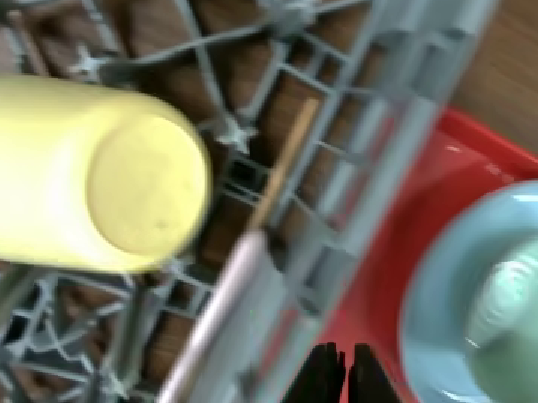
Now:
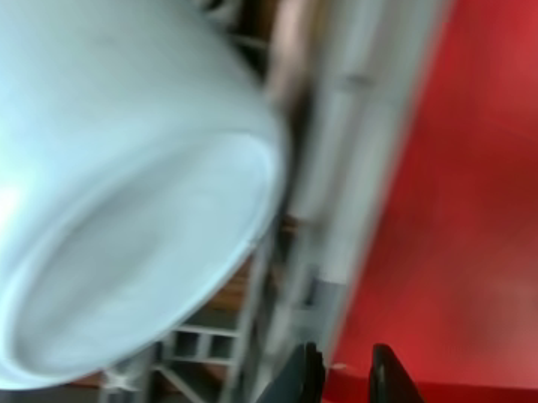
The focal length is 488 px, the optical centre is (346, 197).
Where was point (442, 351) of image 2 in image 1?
out of view
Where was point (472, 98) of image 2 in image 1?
out of view
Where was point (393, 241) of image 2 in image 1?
out of view
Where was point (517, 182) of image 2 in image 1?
out of view
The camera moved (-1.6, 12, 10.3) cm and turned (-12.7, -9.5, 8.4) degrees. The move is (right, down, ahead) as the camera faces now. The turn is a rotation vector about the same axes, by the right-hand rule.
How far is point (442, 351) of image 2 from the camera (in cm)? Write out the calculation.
Same point in image 1: out of view, so can't triangulate
Depth ≈ 29.9 cm
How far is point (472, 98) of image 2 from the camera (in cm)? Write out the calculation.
Same point in image 1: out of view, so can't triangulate
Depth ≈ 23.7 cm
